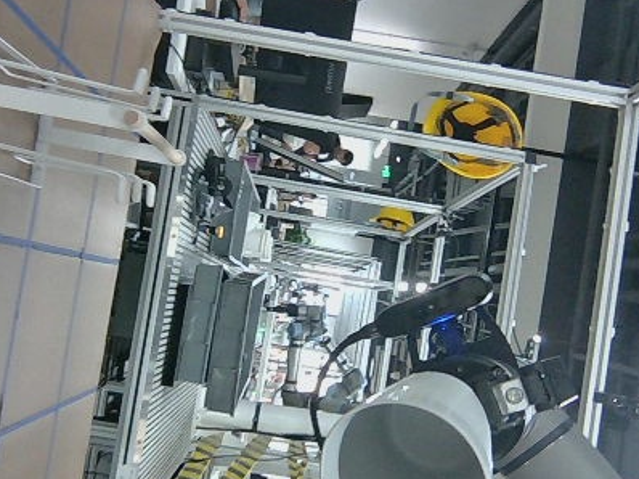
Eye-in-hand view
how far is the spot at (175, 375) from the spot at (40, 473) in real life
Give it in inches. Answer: 39 inches
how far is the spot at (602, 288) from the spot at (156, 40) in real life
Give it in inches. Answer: 38 inches
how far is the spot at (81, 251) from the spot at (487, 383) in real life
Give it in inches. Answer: 33 inches
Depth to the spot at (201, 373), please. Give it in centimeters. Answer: 217 centimeters
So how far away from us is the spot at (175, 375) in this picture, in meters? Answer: 2.13 meters
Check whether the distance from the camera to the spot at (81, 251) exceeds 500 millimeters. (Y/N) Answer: Y
